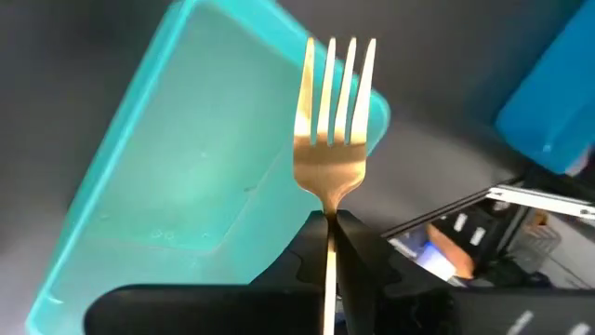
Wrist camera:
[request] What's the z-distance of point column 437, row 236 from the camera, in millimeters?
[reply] approximately 780 mm
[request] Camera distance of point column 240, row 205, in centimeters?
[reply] approximately 24 cm
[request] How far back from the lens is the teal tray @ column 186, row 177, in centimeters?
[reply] approximately 21 cm
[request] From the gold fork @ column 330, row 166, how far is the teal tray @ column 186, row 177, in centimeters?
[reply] approximately 14 cm
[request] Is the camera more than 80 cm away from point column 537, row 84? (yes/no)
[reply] no
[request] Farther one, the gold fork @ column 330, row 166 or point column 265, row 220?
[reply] point column 265, row 220
